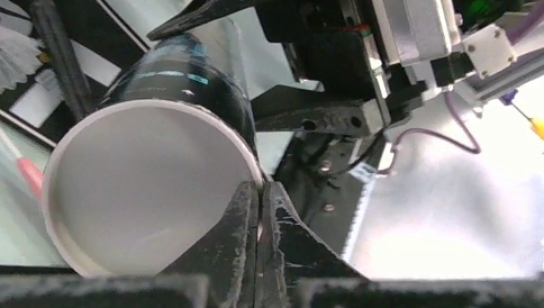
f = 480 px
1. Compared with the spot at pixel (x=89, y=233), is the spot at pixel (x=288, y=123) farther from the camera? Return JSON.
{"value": true}
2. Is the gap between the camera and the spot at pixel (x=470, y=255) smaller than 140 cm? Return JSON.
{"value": true}
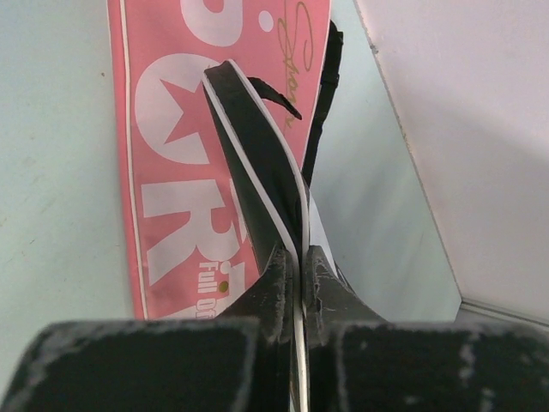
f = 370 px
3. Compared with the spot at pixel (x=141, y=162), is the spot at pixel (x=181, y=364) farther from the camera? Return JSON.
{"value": false}
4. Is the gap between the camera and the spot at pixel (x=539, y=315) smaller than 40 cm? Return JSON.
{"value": false}
